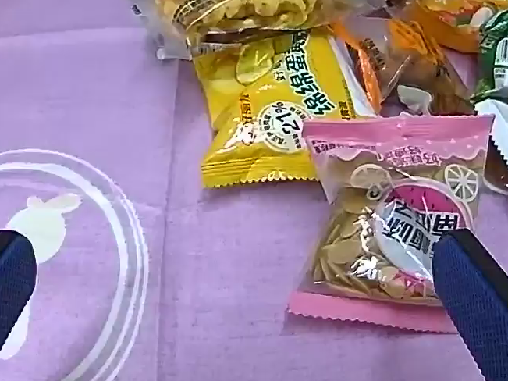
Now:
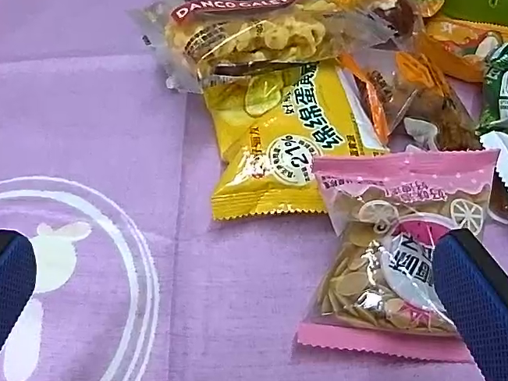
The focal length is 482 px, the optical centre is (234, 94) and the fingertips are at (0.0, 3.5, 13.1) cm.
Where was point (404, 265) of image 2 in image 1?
[397, 233]
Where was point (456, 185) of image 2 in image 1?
[451, 150]
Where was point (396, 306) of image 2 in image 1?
[389, 274]
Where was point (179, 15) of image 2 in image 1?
out of view
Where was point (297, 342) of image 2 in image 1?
[289, 312]
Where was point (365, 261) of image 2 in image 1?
[358, 228]
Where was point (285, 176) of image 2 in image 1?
[276, 142]
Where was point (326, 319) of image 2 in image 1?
[318, 288]
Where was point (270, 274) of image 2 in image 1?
[261, 243]
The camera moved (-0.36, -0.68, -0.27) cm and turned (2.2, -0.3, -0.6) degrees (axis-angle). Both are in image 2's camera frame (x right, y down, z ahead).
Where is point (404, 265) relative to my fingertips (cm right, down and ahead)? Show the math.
Same point in image 1: (397, 233)
Lens distortion: too large to triangulate
Depth by eye ≈ 16.3 cm
Right of the camera ≈ 6.3 cm
Down from the camera ≈ 6.3 cm
From the fingertips = (right, down, depth) - fingertips = (6.3, 6.3, 16.3) - (0.0, 3.5, 13.1) = (6.3, 2.8, 3.2) cm
Would closing now pinch that exact spot? no
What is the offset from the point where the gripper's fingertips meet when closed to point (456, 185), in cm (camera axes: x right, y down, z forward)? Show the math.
Same point in image 1: (451, 150)
Lens distortion: too large to triangulate
Depth by eye ≈ 17.0 cm
Right of the camera ≈ 8.6 cm
Down from the camera ≈ 3.5 cm
From the fingertips = (right, down, depth) - fingertips = (8.6, 3.5, 17.0) - (0.0, 3.5, 13.1) = (8.6, 0.0, 3.9) cm
Would closing now pinch that exact spot? no
